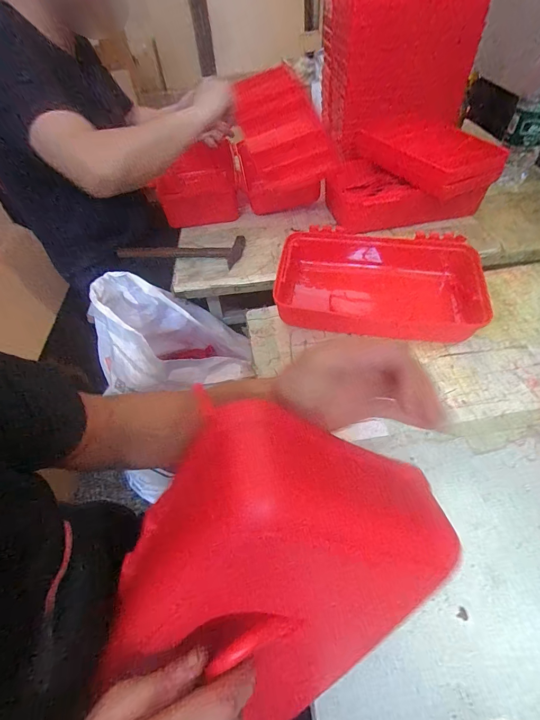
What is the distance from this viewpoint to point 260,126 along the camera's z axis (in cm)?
84.5

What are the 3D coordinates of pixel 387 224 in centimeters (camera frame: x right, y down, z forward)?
(28.4, -32.8, 79.6)

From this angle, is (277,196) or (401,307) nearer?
(401,307)

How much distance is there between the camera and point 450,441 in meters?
0.47

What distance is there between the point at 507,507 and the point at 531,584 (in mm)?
80

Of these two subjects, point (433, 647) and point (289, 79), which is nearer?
point (433, 647)

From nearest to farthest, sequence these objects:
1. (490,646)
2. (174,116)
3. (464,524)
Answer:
(490,646)
(464,524)
(174,116)

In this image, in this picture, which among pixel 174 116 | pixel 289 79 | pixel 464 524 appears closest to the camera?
pixel 464 524

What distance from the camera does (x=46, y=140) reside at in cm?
61.9

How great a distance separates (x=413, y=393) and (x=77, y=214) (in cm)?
109.9

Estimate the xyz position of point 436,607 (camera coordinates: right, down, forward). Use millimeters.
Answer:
(179, 266, 354)

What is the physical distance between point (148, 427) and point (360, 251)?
53.9 centimetres

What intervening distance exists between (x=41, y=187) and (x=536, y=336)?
1267 mm

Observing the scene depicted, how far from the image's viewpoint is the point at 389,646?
0.34m

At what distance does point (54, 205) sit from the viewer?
0.97 metres

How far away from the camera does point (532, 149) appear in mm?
815

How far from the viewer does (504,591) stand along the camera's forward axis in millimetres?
361

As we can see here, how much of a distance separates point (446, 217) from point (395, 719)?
88.2 cm

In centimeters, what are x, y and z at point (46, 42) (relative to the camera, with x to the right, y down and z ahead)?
(-47.1, -66.9, 69.5)

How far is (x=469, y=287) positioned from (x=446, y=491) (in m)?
0.38

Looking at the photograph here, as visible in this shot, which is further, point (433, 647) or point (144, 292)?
point (144, 292)

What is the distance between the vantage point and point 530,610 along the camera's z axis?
35.1cm

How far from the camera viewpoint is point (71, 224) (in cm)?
100.0
